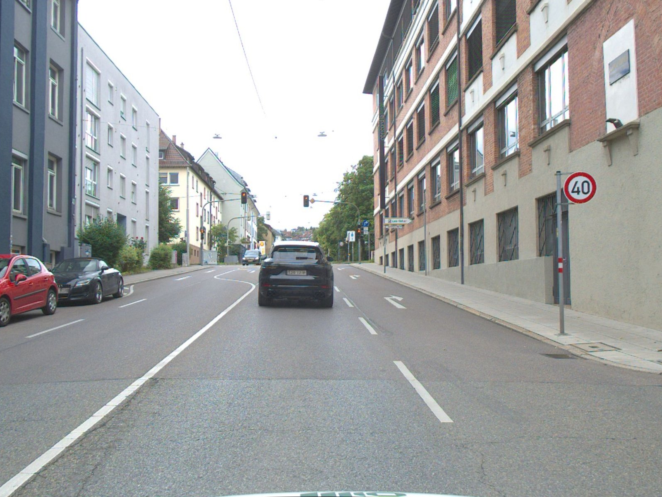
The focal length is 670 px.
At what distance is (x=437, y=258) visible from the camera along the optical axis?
34.4m

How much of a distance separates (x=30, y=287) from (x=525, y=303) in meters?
12.7

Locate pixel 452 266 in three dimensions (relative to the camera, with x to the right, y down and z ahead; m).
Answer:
(5.50, 0.80, 30.33)

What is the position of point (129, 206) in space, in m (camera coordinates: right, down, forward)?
(-14.87, -2.97, 49.06)

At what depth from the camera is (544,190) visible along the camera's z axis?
18.7 m

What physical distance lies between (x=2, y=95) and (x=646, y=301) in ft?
67.1

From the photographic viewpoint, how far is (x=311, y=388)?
746 cm

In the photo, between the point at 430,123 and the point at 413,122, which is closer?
the point at 430,123

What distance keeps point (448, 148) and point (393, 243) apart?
19.2 metres

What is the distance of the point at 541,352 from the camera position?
1090 centimetres

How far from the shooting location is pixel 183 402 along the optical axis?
268 inches

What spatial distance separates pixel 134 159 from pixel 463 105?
3113 cm

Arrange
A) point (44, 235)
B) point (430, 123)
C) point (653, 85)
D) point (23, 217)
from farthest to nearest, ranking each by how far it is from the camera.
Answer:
point (430, 123) > point (44, 235) > point (23, 217) > point (653, 85)

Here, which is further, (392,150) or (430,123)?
(392,150)

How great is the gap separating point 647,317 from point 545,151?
20.6 feet

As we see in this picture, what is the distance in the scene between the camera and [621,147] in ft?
46.0

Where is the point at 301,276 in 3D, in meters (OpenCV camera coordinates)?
(-0.72, 0.67, 16.59)

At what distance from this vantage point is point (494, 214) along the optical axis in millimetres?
23405

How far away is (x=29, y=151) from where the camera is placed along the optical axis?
24.9 meters

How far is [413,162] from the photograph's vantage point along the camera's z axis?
133 feet

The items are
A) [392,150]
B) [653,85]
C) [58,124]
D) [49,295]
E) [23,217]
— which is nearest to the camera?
[653,85]

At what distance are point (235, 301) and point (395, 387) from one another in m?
12.1

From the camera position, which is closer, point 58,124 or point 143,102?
point 58,124
